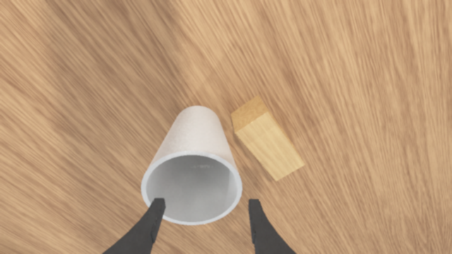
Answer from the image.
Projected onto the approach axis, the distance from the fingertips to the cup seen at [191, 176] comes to 0.057 m.
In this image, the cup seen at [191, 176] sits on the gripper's left.
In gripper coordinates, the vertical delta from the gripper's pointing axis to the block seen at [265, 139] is 0.004 m up.
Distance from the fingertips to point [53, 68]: 0.177 m.
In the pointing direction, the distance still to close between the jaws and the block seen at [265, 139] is 0.069 m.
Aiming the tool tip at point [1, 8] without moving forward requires 0.159 m to the left and 0.106 m up.
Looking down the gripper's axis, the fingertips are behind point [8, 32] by 0.092 m.
